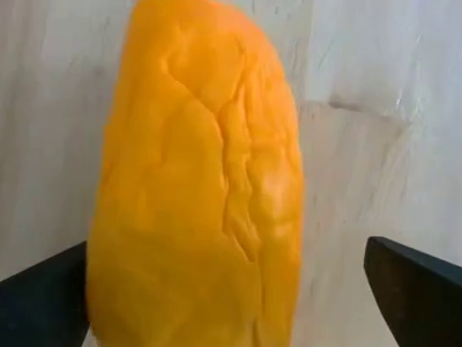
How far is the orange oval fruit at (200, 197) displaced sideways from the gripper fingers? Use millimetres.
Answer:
12 millimetres left
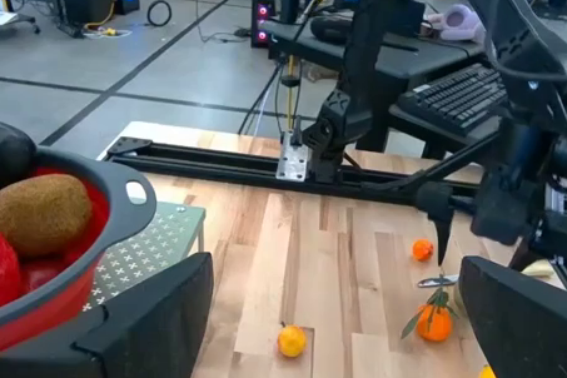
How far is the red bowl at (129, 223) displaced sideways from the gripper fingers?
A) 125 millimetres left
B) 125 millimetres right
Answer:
A)
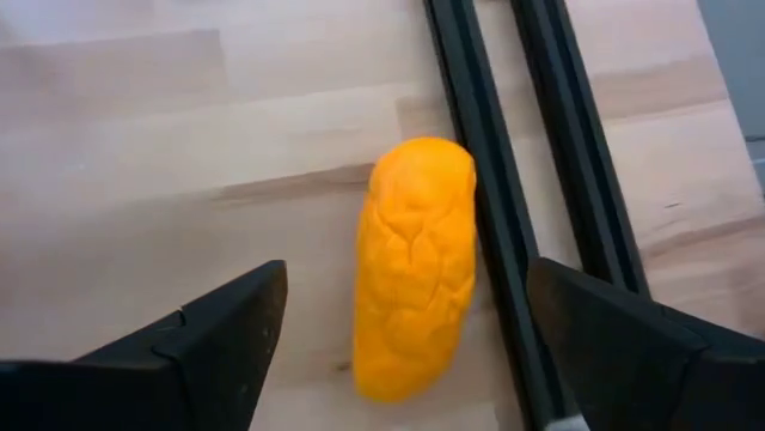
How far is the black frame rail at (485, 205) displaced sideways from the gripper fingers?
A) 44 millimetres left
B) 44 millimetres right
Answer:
B)
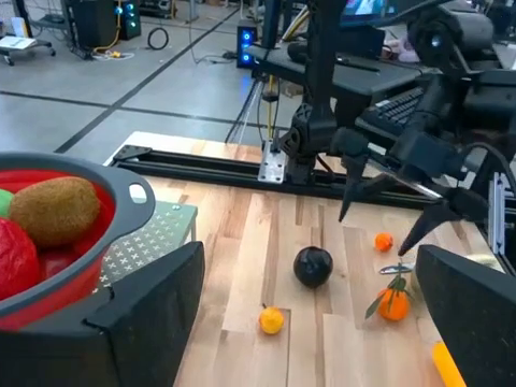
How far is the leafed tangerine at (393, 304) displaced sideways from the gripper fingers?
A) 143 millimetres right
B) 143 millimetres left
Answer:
A)
